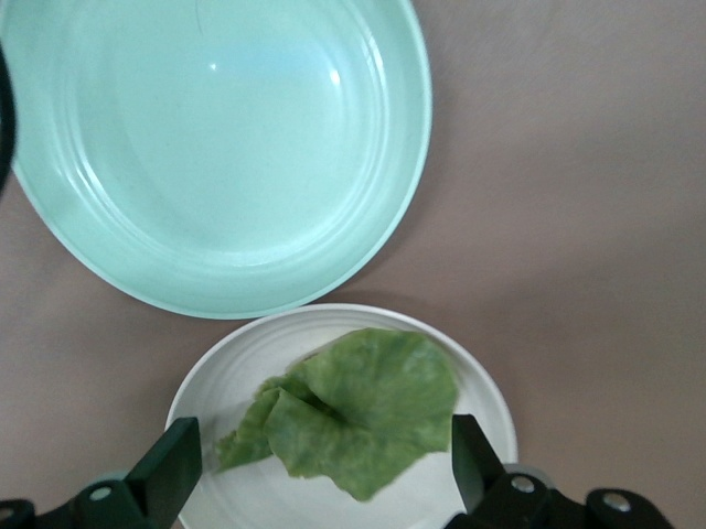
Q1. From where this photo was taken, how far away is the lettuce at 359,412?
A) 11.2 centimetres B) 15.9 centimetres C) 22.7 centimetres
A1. C

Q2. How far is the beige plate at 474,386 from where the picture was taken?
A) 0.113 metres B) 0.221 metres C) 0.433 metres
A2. B

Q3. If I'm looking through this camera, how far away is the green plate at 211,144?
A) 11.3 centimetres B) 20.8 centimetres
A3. B

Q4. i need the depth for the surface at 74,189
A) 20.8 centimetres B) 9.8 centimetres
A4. A

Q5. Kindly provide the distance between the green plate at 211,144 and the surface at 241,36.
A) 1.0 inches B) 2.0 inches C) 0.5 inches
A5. B

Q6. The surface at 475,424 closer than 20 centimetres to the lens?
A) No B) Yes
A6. B

